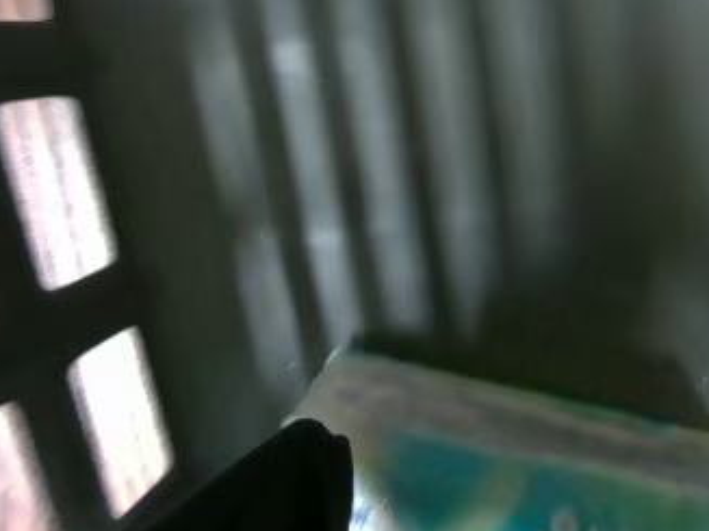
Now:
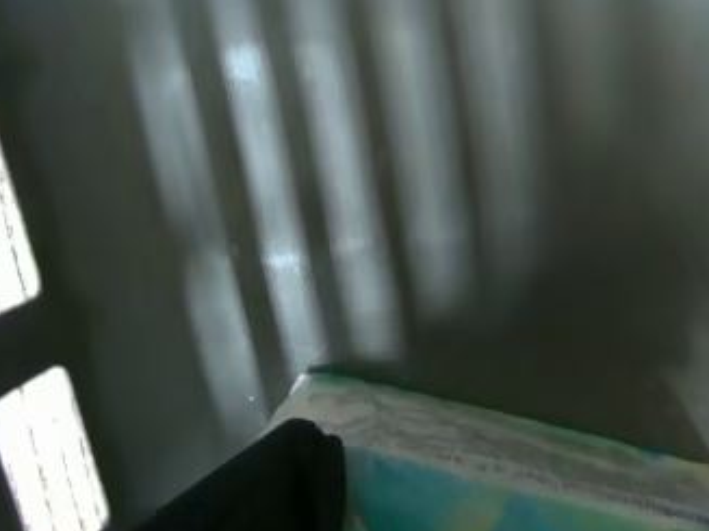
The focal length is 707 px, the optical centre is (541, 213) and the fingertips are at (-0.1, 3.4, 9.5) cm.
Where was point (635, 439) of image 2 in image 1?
[645, 409]
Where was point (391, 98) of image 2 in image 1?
[424, 92]
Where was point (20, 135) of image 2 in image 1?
[97, 122]
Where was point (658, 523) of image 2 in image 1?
[665, 488]
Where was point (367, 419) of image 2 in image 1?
[394, 399]
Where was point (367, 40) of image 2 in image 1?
[403, 36]
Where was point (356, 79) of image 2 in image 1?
[393, 73]
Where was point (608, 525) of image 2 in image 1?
[620, 491]
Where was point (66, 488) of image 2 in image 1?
[136, 436]
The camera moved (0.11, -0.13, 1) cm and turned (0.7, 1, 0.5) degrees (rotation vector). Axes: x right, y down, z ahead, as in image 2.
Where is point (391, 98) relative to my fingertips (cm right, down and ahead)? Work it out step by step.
Match in image 1: (424, 92)
Lens distortion: small
Corrected for the turn = (424, 92) rotated by (-0.7, -1, -0.5) degrees = (411, 102)
Shift in x = 411 − 391 = 20 px
Pixels from centre = 411 − 541 = -130 px
Depth = (focal length × move right − pixels from centre × move ahead) ÷ shift = (707 × 0.11 − (-130) × 1) ÷ 20 = (77.77 − (-130)) ÷ 20 = 207.77 ÷ 20 = 10.4 cm
Right of the camera = (x − centre x) × depth ÷ focal length = (391 − 541) × 10.4 ÷ 707 = -2.2 cm
Down from the camera = (y − centre y) × depth ÷ focal length = (98 − 213) × 10.4 ÷ 707 = -1.7 cm
From the fingertips = (right, down, depth) − fingertips = (-2.2, -1.7, 10.4) − (-0.1, 3.4, 9.5) = (-2.1, -5.1, 0.9) cm
Between the fingers? no
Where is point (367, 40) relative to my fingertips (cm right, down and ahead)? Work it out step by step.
Match in image 1: (403, 36)
Lens distortion: small
Corrected for the turn = (403, 36) rotated by (-0.7, -1, -0.5) degrees = (389, 46)
Shift in x = 389 − 367 = 22 px
Pixels from centre = 389 − 541 = -152 px
Depth = (focal length × move right − pixels from centre × move ahead) ÷ shift = (707 × 0.11 − (-152) × 1) ÷ 22 = (77.77 − (-152)) ÷ 22 = 229.77 ÷ 22 = 10.4 cm
Right of the camera = (x − centre x) × depth ÷ focal length = (367 − 541) × 10.4 ÷ 707 = -2.6 cm
Down from the camera = (y − centre y) × depth ÷ focal length = (40 − 213) × 10.4 ÷ 707 = -2.5 cm
From the fingertips = (right, down, depth) − fingertips = (-2.6, -2.5, 10.4) − (-0.1, 3.4, 9.5) = (-2.5, -5.9, 0.9) cm
Between the fingers? no
